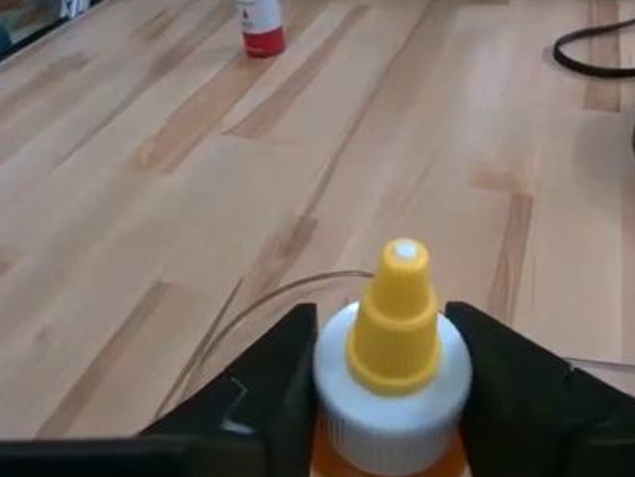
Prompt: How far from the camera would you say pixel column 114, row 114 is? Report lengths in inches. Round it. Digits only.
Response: 16

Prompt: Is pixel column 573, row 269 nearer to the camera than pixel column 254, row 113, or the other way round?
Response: pixel column 573, row 269

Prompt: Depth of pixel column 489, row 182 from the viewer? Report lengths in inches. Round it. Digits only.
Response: 12

